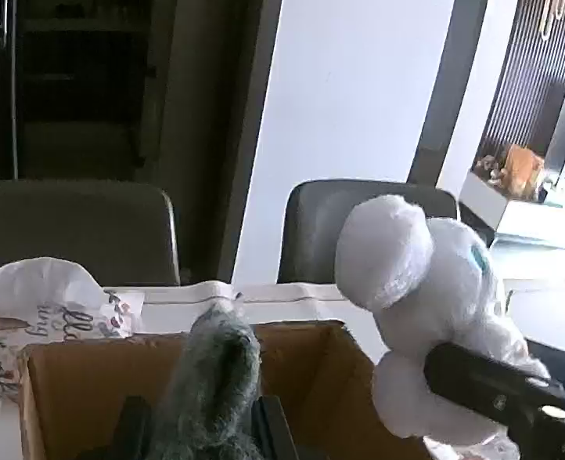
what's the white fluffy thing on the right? a plush toy
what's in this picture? A gripper holds a white plush toy beside an open cardboard box with a grey fuzzy item at it, on a table with dark chairs behind.
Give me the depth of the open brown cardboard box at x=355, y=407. 34 centimetres
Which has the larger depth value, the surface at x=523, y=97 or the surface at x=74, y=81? the surface at x=523, y=97
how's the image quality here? It's a bit soft and grainy, but the main objects are still clear.
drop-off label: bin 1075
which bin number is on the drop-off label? The drop-off label says bin 1075.
